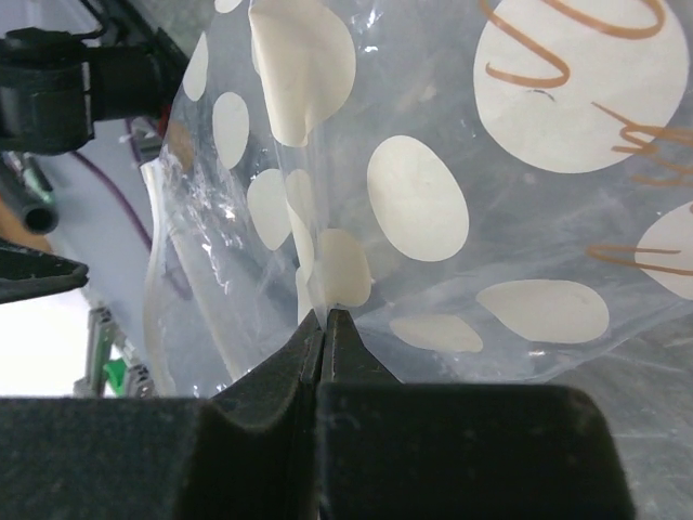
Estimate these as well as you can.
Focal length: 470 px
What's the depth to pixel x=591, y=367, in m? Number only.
0.258
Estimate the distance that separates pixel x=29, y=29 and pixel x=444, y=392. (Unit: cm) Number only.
44.4
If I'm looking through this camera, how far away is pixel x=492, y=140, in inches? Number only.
7.7
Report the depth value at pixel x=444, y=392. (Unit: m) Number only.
0.035
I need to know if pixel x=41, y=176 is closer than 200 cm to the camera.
Yes
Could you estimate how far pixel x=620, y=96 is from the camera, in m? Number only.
0.193
